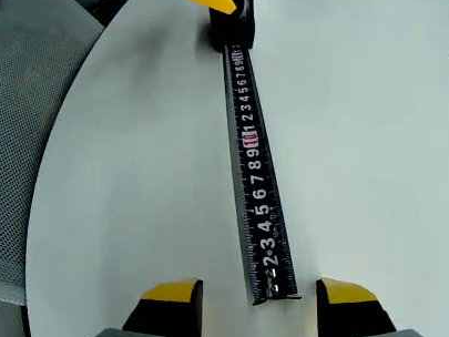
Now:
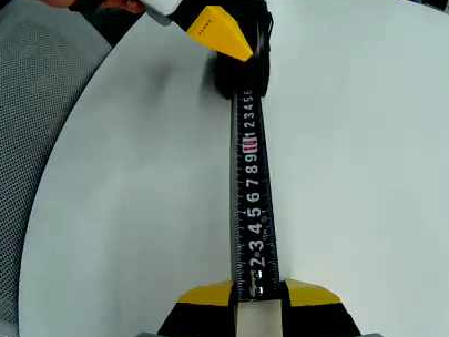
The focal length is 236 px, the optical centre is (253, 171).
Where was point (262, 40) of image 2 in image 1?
[247, 2]
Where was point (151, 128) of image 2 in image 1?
[151, 86]
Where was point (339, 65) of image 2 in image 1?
[317, 28]
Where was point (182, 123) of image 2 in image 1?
[180, 80]
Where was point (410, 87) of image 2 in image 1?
[384, 44]
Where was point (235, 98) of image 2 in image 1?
[226, 51]
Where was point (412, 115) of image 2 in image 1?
[386, 66]
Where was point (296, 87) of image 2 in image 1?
[279, 45]
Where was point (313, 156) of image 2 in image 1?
[298, 96]
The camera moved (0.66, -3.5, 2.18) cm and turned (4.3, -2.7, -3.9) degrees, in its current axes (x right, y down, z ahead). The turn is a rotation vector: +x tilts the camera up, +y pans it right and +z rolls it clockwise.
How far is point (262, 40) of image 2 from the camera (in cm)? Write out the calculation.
Same point in image 1: (247, 2)
Lens distortion: too large to triangulate
Depth by eye ≈ 16.2 cm
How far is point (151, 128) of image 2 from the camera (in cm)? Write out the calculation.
Same point in image 1: (151, 86)
Lens distortion: too large to triangulate
Depth by eye ≈ 19.5 cm
